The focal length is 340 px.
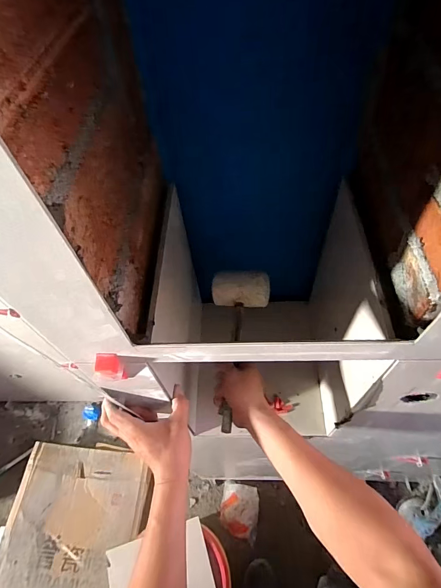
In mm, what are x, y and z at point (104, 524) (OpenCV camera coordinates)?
(-433, 858, 1278)

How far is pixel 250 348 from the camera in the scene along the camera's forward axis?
0.344m

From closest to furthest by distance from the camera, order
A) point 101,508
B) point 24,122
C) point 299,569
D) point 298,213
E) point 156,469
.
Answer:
point 24,122 < point 156,469 < point 298,213 < point 299,569 < point 101,508

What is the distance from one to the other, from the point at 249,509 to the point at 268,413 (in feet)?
3.314

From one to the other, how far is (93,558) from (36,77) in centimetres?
150.9

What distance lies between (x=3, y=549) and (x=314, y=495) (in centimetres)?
134.2

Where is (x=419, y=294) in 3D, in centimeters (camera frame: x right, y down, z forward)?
(20.2, 0.1, 34.9)

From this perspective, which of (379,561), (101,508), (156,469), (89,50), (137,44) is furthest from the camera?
(101,508)

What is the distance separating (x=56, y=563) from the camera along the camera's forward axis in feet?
3.925

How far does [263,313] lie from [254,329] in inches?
1.92

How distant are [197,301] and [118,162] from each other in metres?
0.422

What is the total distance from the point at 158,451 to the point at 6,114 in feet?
1.342

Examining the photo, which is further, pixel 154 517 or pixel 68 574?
pixel 68 574

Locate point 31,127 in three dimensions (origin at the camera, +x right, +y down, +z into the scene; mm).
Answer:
(-114, -101, 207)

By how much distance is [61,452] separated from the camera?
138.7 cm

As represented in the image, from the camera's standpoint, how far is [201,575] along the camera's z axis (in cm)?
94.1

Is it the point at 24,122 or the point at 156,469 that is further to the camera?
the point at 156,469

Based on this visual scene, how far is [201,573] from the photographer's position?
3.097ft

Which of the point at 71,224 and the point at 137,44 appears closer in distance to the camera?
the point at 71,224

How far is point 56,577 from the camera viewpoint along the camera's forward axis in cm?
117.2

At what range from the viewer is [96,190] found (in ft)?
0.956

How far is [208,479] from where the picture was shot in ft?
4.492

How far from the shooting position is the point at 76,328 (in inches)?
12.05
